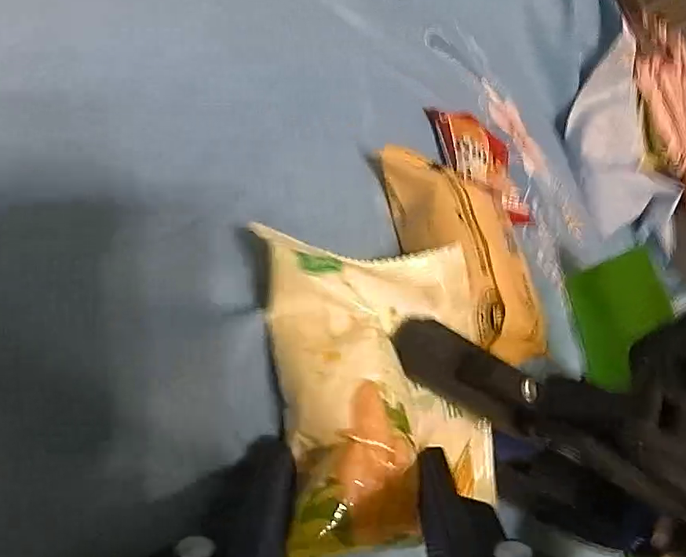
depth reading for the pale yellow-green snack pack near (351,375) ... 12 cm
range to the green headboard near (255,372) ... green headboard not found
